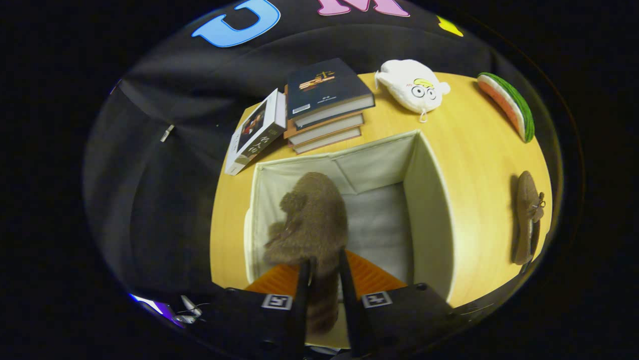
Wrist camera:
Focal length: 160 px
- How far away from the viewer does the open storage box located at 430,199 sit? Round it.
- Approx. 14 centimetres
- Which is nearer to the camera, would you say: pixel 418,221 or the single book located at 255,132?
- Pixel 418,221
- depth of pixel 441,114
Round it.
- Approx. 30 centimetres
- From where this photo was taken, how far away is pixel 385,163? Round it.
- Approx. 20 centimetres
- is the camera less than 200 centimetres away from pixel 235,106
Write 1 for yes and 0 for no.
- 1
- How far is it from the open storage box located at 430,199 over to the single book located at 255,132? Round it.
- Approx. 40 centimetres
